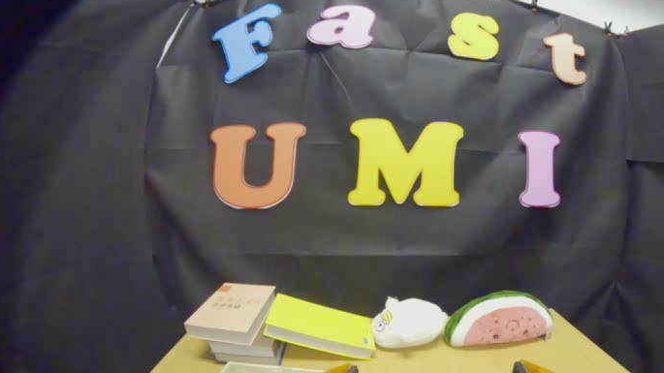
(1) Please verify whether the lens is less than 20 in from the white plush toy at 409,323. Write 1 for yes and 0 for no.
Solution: 0
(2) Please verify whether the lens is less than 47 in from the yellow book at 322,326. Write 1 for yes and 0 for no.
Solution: 1
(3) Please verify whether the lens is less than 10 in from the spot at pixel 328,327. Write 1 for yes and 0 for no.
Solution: 0
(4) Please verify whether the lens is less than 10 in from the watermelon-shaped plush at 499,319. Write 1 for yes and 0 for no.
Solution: 0
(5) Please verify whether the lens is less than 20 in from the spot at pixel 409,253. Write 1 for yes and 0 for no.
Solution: 0
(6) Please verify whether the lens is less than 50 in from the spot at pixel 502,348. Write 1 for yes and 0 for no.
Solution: 1
